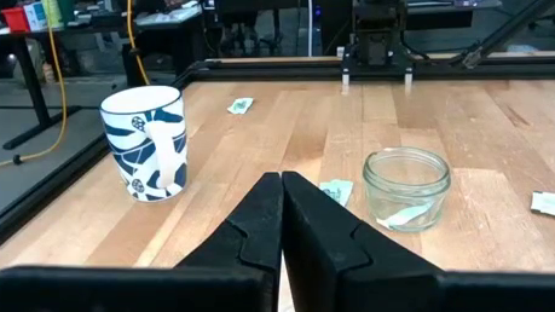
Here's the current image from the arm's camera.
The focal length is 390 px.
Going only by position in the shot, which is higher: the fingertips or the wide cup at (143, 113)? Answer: the wide cup at (143, 113)
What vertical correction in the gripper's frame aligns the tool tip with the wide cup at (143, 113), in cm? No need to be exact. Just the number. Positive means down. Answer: 6
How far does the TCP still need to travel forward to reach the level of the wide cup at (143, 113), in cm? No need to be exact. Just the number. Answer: 26
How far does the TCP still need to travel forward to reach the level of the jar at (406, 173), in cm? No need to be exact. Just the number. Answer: 24
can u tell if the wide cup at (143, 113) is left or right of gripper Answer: left
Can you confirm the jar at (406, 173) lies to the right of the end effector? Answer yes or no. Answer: yes
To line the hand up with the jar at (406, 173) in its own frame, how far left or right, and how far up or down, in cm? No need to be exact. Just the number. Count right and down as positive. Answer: (15, 12)
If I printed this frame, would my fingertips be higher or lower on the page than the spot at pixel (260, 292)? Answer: higher
